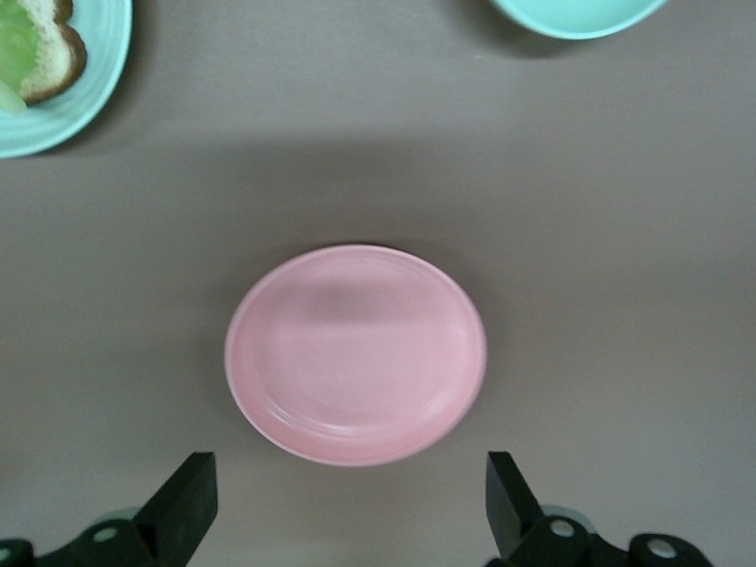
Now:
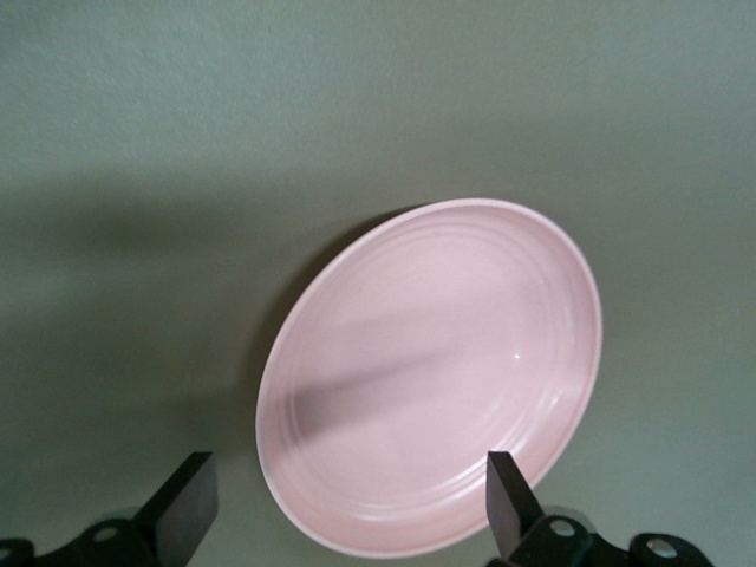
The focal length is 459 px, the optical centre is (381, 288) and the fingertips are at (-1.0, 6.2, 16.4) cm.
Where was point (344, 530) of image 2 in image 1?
[266, 421]
